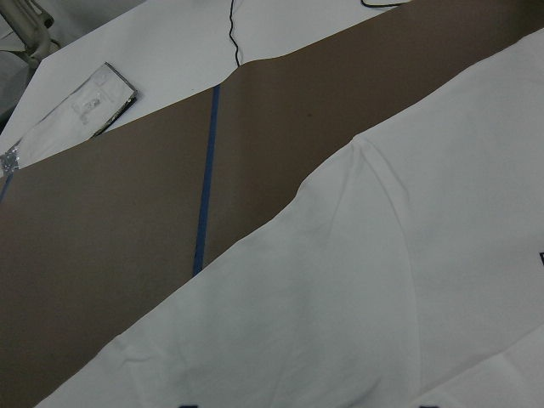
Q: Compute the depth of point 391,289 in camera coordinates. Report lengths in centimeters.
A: 27.1 cm
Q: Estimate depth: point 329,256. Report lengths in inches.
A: 12.1 in
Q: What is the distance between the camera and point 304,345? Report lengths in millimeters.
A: 279 mm
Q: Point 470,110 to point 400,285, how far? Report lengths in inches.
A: 6.2 in
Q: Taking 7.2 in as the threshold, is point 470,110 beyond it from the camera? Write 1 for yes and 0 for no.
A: 1
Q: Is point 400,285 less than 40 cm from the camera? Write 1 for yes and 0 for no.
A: 1
